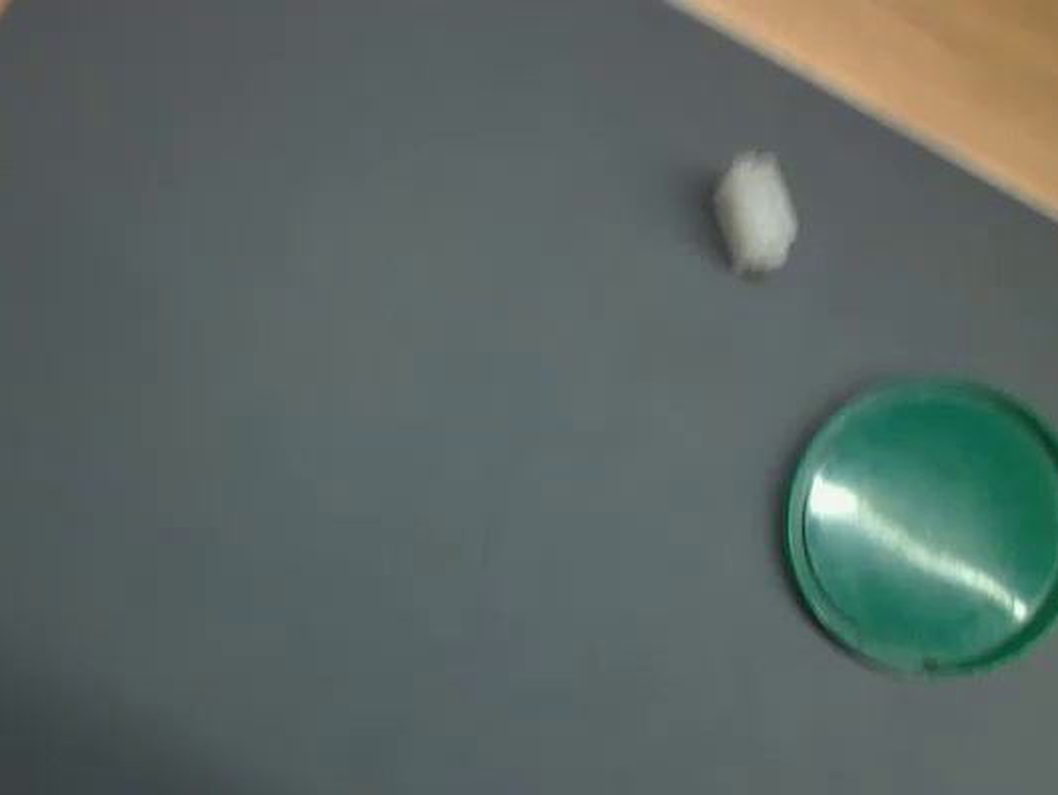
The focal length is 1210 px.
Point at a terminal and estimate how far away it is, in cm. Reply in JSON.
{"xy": [753, 210], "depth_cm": 34.7}
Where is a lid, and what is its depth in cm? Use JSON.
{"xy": [937, 524], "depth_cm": 35.8}
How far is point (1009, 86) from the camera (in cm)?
37.8
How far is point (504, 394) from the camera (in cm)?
35.7
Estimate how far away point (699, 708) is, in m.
0.351
